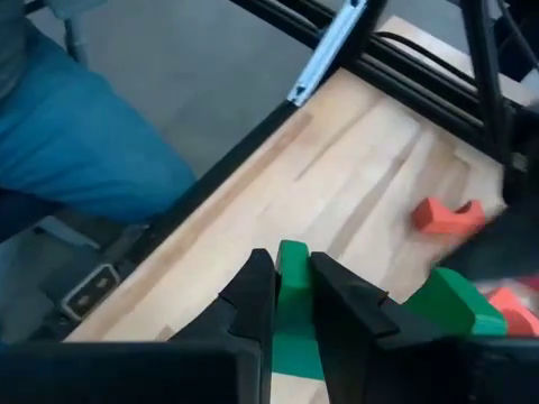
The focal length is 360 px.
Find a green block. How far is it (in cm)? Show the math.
Position in the image: (288, 326)
Endpoints: (298, 242), (298, 376)
Apparent size = 376 - 242 = 134 px
True size ~ 3.9 cm
Depth = focal length * true size / apparent size = 360 * 3.9 / 134 = 10.5 cm
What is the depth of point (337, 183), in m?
0.404
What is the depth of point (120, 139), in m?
0.661
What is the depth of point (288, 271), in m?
0.097
